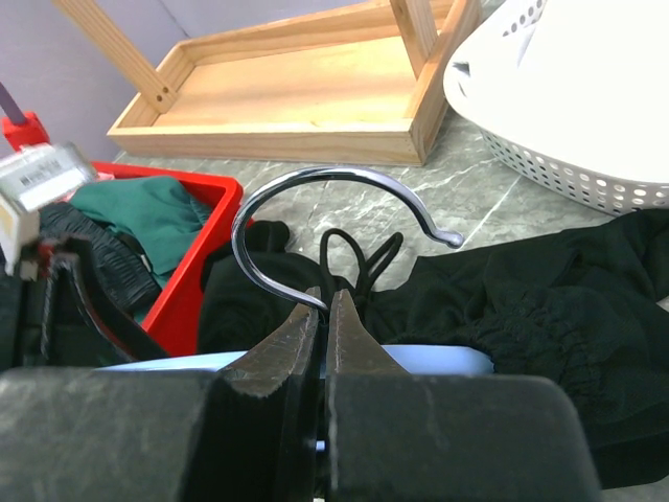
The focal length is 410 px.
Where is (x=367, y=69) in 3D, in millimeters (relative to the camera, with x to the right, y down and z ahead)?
(33, -240, 548)

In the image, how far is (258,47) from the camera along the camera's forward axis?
686 millimetres

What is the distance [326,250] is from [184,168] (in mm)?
353

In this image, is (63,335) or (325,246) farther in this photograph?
(325,246)

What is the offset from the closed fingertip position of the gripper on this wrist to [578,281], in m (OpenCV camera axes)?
(0.161, 0.003, 0.119)

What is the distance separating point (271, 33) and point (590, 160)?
1.834 feet

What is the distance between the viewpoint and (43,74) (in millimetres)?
680

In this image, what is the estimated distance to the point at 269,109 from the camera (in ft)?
1.974

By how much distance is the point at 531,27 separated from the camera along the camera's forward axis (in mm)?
370

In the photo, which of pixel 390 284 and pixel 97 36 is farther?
pixel 97 36

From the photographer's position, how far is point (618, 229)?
273 millimetres

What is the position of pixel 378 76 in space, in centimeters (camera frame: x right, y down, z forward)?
(4.7, -22.2, 52.8)

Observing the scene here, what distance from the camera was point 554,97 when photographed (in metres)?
0.328

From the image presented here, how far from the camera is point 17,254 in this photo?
21.0 centimetres

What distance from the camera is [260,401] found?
43 millimetres

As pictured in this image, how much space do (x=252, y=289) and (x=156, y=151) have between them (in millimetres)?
450

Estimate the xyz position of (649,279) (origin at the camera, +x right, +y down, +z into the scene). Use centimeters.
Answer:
(19.6, 2.0, 25.9)

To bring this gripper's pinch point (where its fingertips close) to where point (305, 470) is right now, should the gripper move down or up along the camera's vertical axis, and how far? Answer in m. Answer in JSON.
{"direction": "down", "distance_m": 0.021}

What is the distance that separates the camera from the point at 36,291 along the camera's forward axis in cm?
21.7

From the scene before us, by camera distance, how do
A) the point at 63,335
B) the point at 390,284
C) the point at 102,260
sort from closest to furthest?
the point at 63,335 < the point at 390,284 < the point at 102,260

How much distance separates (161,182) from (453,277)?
321 mm

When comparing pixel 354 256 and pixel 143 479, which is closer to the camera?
pixel 143 479

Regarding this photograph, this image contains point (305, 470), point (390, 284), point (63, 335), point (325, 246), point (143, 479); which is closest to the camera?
point (143, 479)

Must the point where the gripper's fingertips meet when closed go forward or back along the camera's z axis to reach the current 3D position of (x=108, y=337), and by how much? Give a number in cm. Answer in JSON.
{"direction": "forward", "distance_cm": 8.3}

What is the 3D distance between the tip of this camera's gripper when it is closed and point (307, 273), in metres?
0.194

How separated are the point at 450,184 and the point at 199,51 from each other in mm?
602

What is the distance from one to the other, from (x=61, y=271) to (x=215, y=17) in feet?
2.573
